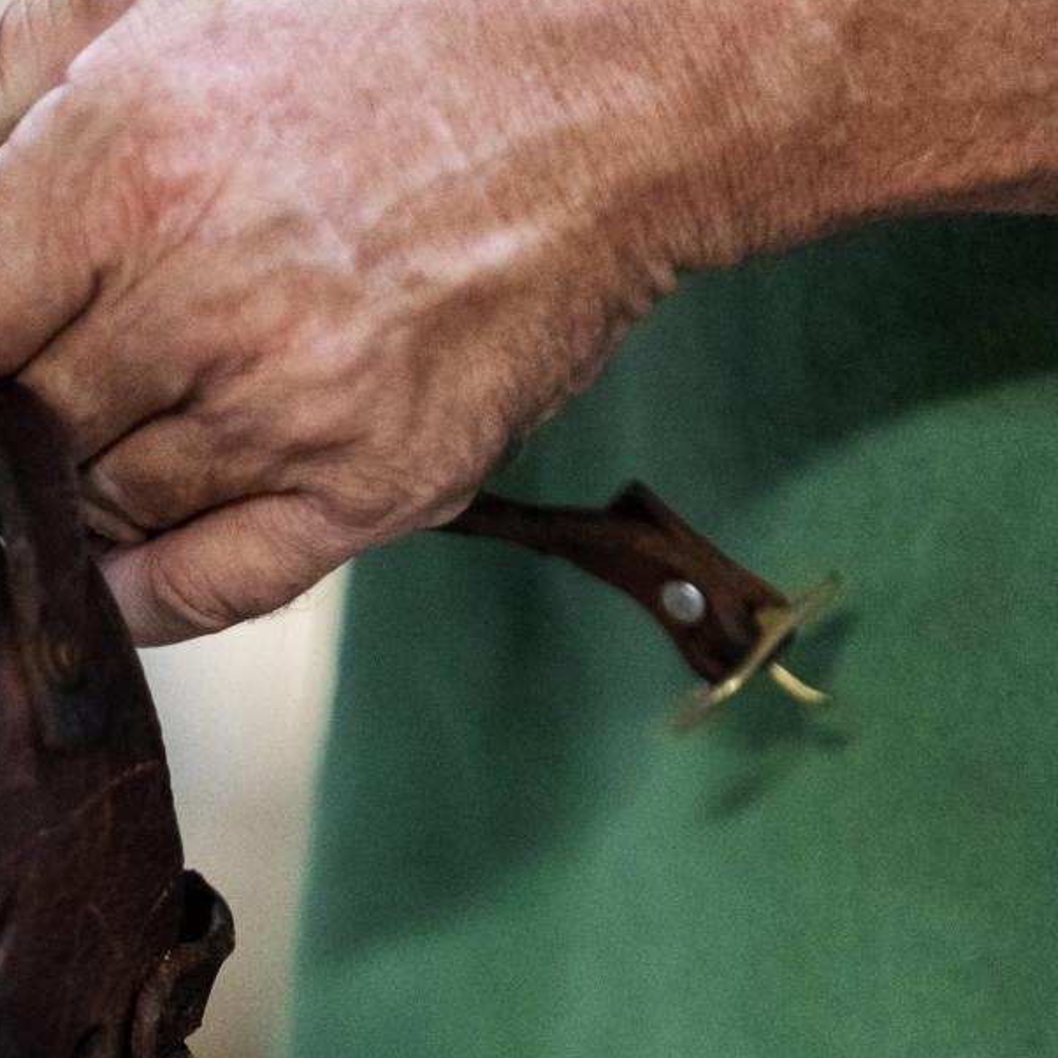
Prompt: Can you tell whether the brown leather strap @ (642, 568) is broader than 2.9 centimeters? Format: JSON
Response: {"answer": false}

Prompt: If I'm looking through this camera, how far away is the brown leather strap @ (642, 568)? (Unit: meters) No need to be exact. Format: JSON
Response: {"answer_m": 0.65}

